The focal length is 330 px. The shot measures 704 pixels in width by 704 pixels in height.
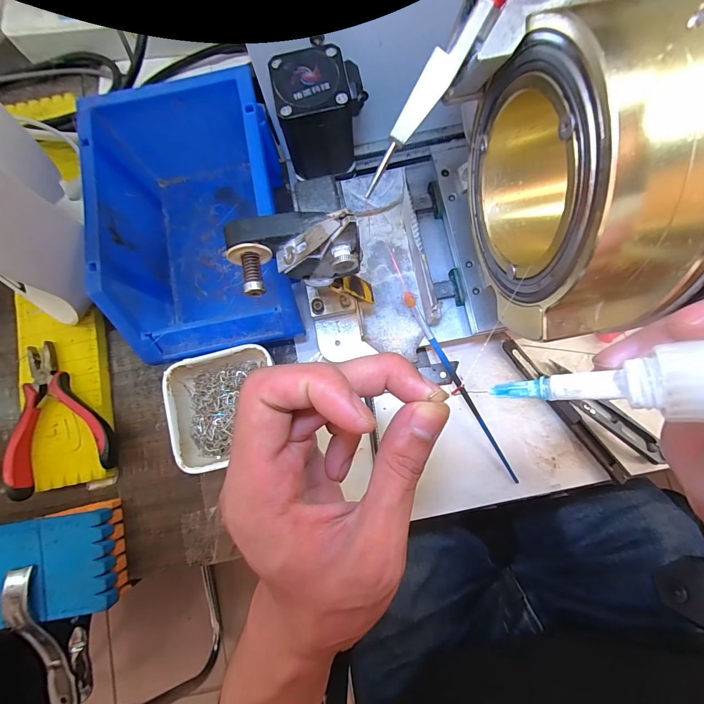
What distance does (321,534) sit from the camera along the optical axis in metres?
0.119

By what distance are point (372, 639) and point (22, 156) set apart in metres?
0.464

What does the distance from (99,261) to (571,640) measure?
0.490 meters

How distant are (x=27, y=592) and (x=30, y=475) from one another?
81 mm

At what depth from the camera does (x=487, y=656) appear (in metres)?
0.308

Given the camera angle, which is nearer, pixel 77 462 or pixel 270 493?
pixel 270 493

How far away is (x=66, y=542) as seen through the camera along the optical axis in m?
0.244

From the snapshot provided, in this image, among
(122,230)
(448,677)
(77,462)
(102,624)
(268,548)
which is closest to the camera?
(268,548)

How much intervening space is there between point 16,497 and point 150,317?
17.0cm

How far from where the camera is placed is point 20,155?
7.00 inches

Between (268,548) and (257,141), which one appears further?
(257,141)

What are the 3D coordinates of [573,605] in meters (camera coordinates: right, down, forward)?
(0.210, 0.240, 0.314)

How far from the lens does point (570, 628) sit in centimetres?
30.8

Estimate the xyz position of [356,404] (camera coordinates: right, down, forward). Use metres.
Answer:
(0.002, 0.017, 0.109)

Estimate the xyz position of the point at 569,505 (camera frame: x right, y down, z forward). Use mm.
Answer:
(224, 158, 342)

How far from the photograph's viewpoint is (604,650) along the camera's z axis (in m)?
0.291

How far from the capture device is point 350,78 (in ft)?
0.600

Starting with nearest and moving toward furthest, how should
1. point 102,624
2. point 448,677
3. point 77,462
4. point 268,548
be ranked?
1. point 268,548
2. point 77,462
3. point 448,677
4. point 102,624

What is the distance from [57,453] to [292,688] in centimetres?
25.0

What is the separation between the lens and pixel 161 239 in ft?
0.925

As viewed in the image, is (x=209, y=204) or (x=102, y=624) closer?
(x=209, y=204)

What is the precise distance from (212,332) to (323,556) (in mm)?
174

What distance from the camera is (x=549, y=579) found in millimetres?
331
